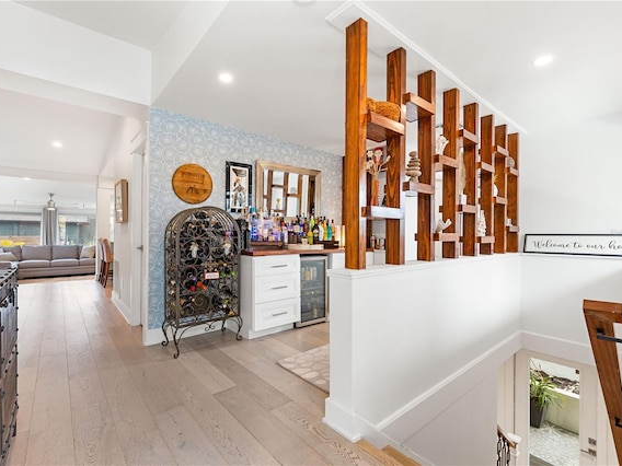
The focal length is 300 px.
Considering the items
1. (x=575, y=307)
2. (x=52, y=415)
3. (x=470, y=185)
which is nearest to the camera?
(x=52, y=415)

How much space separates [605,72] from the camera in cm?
243

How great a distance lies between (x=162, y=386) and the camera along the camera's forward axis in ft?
6.58

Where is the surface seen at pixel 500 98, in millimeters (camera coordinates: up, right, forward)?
(1254, 1767, 2869)

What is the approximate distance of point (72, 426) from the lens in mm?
1572

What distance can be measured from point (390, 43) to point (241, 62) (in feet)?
3.35

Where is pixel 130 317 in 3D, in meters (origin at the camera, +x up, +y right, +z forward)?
(-0.98, -2.09, 3.36)

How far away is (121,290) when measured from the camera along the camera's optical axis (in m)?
4.07

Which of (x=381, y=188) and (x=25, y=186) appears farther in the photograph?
(x=25, y=186)

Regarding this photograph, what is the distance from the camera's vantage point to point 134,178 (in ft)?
11.0

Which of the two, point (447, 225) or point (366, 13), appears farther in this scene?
point (447, 225)

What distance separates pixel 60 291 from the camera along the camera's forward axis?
536cm

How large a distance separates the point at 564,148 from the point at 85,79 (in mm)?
4865

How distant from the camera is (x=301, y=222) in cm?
405

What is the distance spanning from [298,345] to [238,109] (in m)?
2.37

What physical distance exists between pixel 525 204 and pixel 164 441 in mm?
4312

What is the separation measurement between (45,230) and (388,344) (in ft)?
41.5

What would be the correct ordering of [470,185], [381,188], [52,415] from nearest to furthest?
[52,415], [470,185], [381,188]

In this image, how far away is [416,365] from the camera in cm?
197

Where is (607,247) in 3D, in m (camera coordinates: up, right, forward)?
(-0.15, 3.03, 3.20)

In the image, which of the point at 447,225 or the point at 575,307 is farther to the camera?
the point at 575,307

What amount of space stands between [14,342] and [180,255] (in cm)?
130

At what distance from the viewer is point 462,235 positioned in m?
2.79
